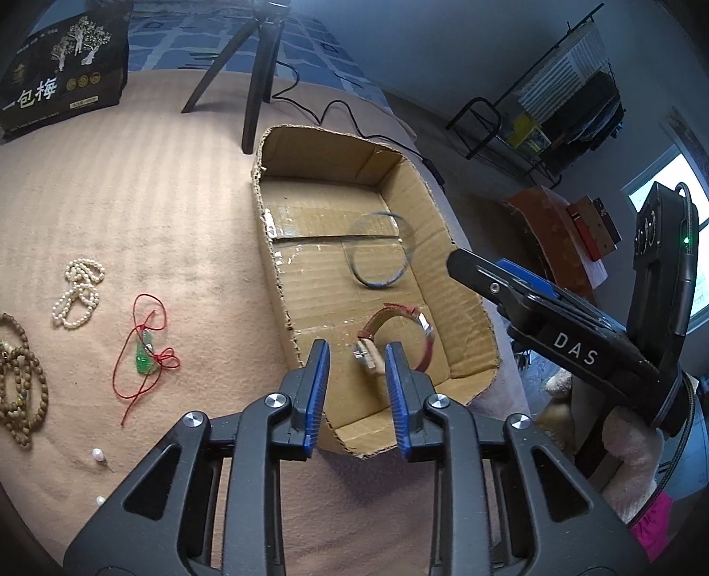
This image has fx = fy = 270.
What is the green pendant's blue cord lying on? The cord is red, not blue; it lies on a beige cloth.
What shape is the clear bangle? Round, like a ring
If I drew a straight line from the open cardboard box at pixel (452, 317) to the tripod at pixel (257, 75), how long would it be? 12.9 inches
What is the distance between the camera and the open cardboard box at pixel (452, 317)? 10.1 inches
Could you estimate how far the tripod at pixel (257, 75) is from the camera? 8.6 inches
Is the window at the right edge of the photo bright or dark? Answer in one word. Bright
